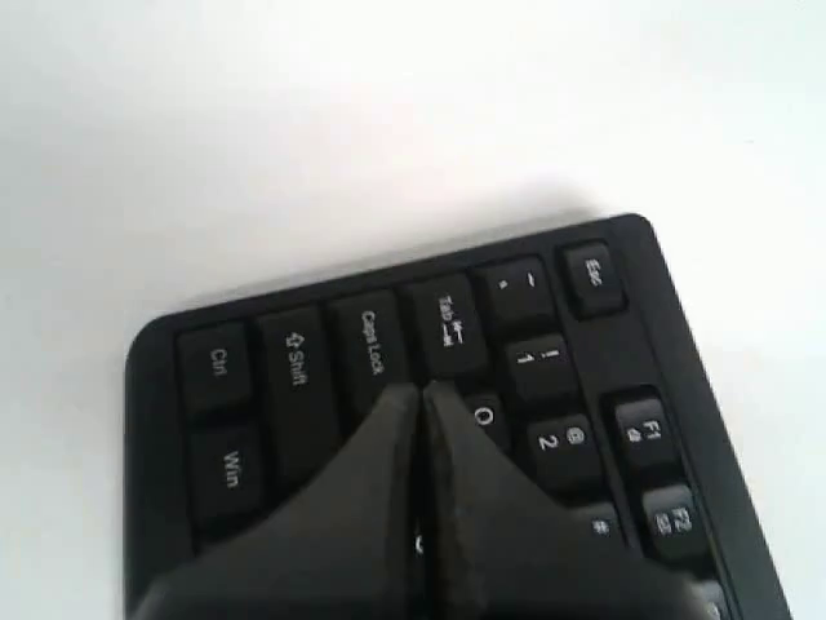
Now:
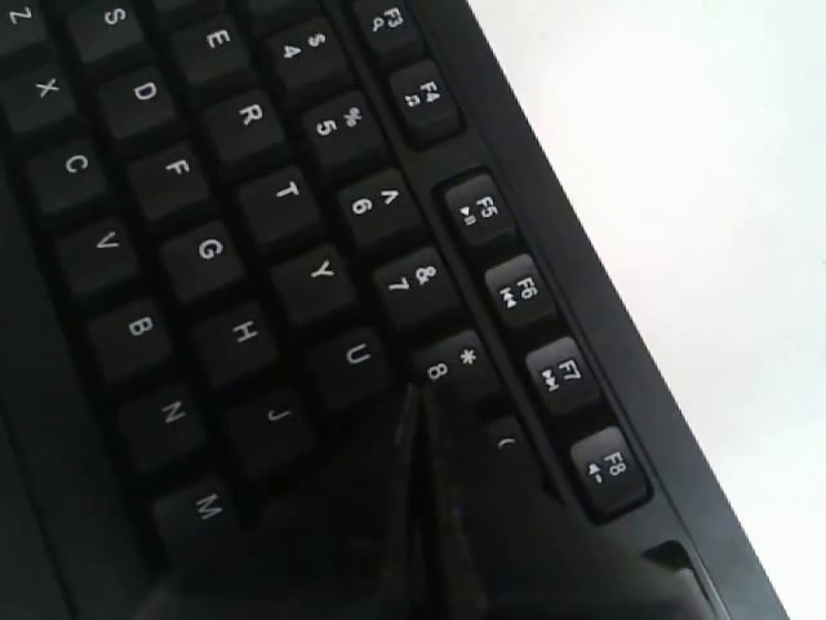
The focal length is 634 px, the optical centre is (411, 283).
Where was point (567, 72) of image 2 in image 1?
out of view
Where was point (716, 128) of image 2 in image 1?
out of view
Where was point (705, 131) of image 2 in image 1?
out of view
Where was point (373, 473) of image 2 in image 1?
on the gripper
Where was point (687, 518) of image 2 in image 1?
out of view
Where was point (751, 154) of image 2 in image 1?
out of view
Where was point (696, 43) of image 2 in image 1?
out of view
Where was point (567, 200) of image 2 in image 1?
out of view
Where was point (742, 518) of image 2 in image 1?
out of view
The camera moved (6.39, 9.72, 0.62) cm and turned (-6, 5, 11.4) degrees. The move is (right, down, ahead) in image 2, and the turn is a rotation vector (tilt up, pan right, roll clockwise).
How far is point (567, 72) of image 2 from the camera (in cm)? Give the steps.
In image 1: out of view, so can't triangulate
Depth ≈ 15.6 cm
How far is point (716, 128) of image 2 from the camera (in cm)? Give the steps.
In image 1: out of view, so can't triangulate
Depth ≈ 15.4 cm
